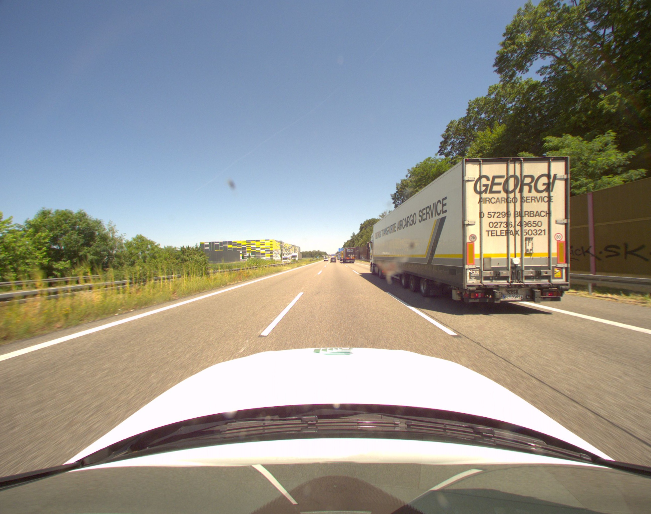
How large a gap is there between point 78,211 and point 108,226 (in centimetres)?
630

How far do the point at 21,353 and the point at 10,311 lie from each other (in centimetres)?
246

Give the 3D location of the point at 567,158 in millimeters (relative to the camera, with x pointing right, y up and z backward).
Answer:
(5024, 2019, -5159)

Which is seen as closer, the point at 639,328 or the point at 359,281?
the point at 639,328

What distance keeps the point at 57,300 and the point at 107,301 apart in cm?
130

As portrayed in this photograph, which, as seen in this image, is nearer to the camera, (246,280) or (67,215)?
(246,280)

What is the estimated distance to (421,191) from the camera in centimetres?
893

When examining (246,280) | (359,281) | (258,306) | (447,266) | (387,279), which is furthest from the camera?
(246,280)

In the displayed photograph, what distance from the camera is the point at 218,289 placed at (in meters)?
12.5

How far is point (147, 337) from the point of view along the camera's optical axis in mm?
4823

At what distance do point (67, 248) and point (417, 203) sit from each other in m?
40.9

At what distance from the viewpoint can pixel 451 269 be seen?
6.68m

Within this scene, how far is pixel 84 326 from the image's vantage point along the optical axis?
5.58 meters

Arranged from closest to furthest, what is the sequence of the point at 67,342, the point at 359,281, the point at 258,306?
1. the point at 67,342
2. the point at 258,306
3. the point at 359,281

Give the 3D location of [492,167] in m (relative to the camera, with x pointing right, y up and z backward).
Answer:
(3.54, 1.90, -5.32)

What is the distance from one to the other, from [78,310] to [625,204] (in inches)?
806

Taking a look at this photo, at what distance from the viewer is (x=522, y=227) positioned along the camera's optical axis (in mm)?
5301

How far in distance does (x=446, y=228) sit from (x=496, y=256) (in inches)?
82.0

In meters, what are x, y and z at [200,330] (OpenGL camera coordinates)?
(-2.73, -1.55, -5.11)

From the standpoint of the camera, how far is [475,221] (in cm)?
565

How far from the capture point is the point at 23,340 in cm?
474

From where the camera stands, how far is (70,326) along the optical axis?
5.74 metres

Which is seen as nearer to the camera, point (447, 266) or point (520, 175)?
point (520, 175)
